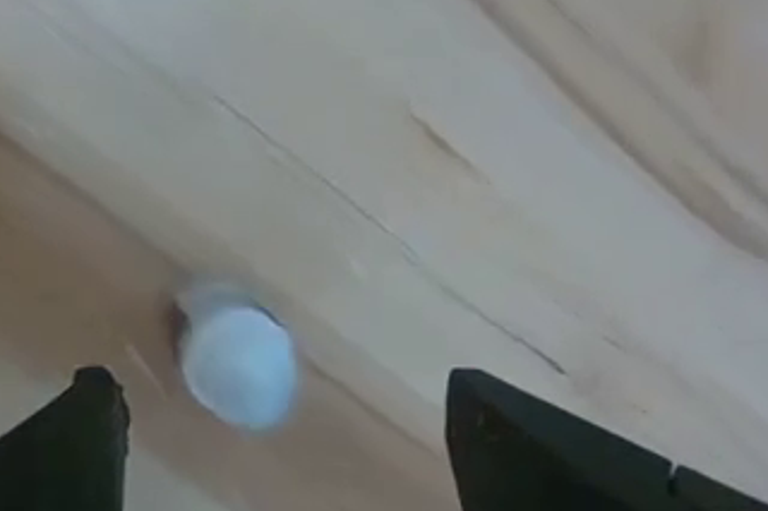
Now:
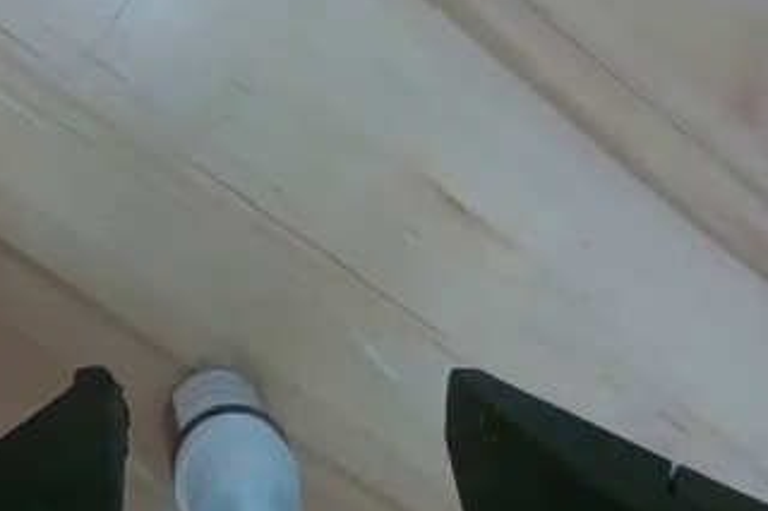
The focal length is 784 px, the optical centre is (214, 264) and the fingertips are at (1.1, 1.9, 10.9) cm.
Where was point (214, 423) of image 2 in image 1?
[219, 317]
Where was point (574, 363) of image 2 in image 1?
[535, 289]
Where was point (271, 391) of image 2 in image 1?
[266, 299]
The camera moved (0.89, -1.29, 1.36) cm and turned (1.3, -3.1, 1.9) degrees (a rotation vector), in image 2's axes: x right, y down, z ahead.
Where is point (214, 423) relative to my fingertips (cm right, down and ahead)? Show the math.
Same point in image 1: (219, 317)
Lens distortion: small
Corrected for the turn = (219, 317) rotated by (-1.3, 3.1, -1.9) degrees = (264, 334)
Disparity in y = 334 − 423 = -89 px
Pixels from centre = 334 − 264 = 70 px
Depth = (focal length × move down − pixels from centre × move ahead) / disparity = (784 × (-1.29) − 70 × 1.36) / (-89) = (-1011.36 − 95.2) / (-89) = -1106.56 / (-89) = 12.4 cm
Right of the camera = (x − centre x) × depth / focal length = (214 − 214) × 12.4 / 784 = 0.0 cm
Down from the camera = (y − centre y) × depth / focal length = (423 − 264) × 12.4 / 784 = 2.5 cm
From the fingertips = (right, down, depth) − fingertips = (0.0, 2.5, 12.4) − (1.1, 1.9, 10.9) = (-1.1, 0.6, 1.5) cm
Between the fingers? maybe
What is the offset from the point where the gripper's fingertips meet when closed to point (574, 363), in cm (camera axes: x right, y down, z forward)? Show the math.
Same point in image 1: (535, 289)
Lens distortion: small
Corrected for the turn = (535, 289) rotated by (-1.3, 3.1, -1.9) degrees = (587, 296)
Disparity in y = 296 − 363 = -67 px
Pixels from centre = 296 − 264 = 32 px
Depth = (focal length × move down − pixels from centre × move ahead) / disparity = (784 × (-1.29) − 32 × 1.36) / (-67) = (-1011.36 − 43.52) / (-67) = -1054.88 / (-67) = 15.7 cm
Right of the camera = (x − centre x) × depth / focal length = (574 − 214) × 15.7 / 784 = 7.2 cm
Down from the camera = (y − centre y) × depth / focal length = (363 − 264) × 15.7 / 784 = 2.0 cm
From the fingertips = (right, down, depth) − fingertips = (7.2, 2.0, 15.7) − (1.1, 1.9, 10.9) = (6.1, 0.1, 4.8) cm
Between the fingers? no
